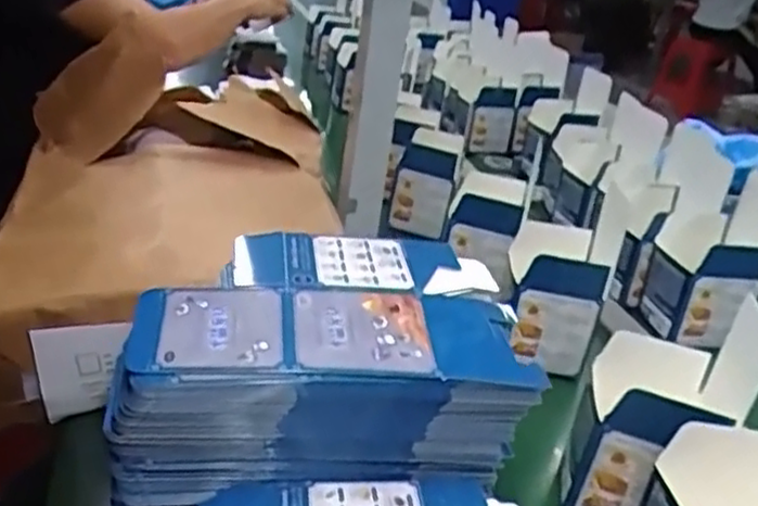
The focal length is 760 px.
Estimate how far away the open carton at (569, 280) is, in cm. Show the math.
Endpoints: (612, 184), (554, 374)
Real size ≈ 19.8 cm
Size in the image = √((612 - 554)² + (374 - 184)²) = 199 px
Depth = focal length × real size / size in the image = 760 × 19.8 / 199 = 75.6 cm
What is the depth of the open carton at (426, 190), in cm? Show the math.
Endpoints: (438, 130), (410, 234)
Real size ≈ 14.5 cm
Size in the image = √((438 - 410)² + (234 - 130)²) = 108 px
Depth = focal length × real size / size in the image = 760 × 14.5 / 108 = 102.0 cm
